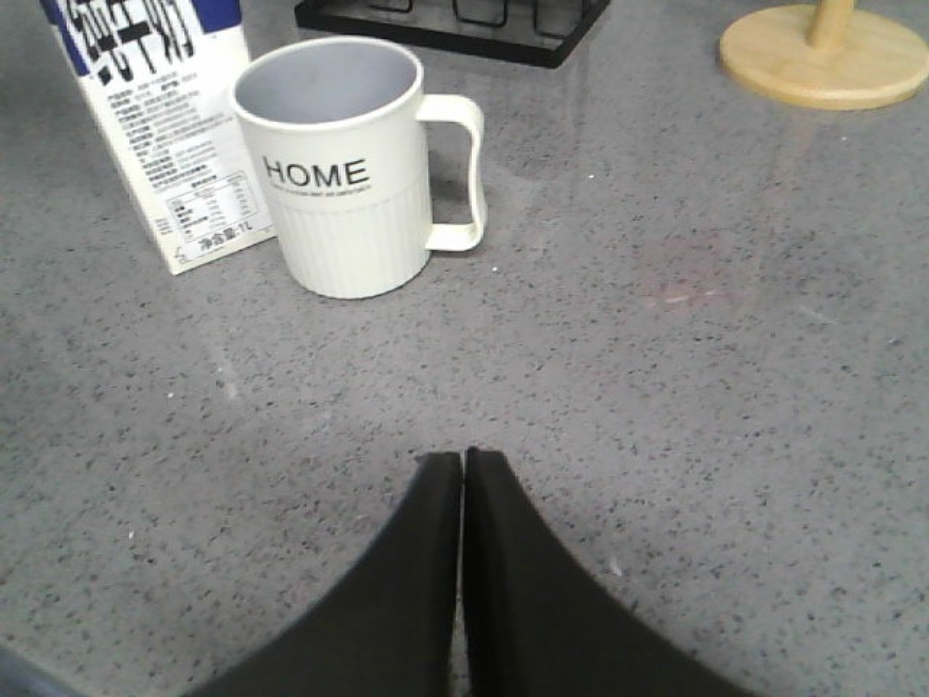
The estimated width of the cup is 10cm.
The estimated distance from the cup near (341, 164) to the milk near (160, 129) is 10cm.
The cup has a depth from the camera of 30cm.
